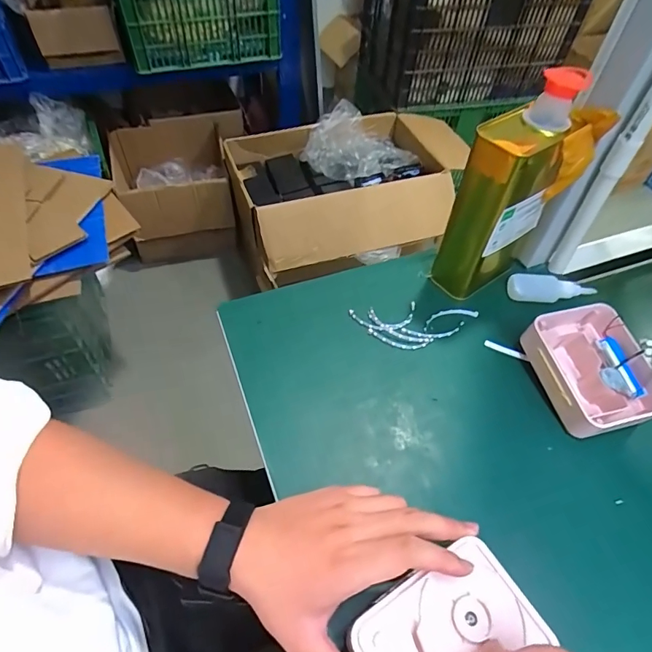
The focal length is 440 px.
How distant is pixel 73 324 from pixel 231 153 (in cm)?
77.2

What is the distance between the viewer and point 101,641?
365 millimetres

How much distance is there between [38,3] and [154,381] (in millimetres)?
1136

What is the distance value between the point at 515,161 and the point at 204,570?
17.09 inches

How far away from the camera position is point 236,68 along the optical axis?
133.9cm

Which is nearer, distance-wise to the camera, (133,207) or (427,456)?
(427,456)

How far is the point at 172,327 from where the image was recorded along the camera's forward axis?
1.962 m

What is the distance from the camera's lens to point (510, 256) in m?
0.588

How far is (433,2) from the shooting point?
1214 millimetres

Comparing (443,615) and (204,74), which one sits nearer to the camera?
(443,615)

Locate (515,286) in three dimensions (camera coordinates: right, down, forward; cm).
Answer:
(23.5, -4.9, 54.2)

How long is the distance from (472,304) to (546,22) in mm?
1335

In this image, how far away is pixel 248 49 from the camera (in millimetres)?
1304

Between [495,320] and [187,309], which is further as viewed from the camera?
[187,309]

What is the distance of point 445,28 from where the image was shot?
1.313 metres

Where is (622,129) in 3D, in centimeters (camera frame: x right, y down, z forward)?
(29.3, -19.4, 43.2)

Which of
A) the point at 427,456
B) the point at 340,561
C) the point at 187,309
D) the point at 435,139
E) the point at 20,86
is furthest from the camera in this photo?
the point at 187,309

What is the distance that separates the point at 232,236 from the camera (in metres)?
1.499

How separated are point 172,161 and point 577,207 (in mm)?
1395

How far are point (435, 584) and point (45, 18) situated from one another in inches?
60.89

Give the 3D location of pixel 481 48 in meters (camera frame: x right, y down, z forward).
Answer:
(0.499, -0.890, 1.402)

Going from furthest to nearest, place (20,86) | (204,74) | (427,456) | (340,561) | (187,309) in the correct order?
(187,309), (204,74), (20,86), (427,456), (340,561)

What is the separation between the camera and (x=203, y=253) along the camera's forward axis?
60.19 inches
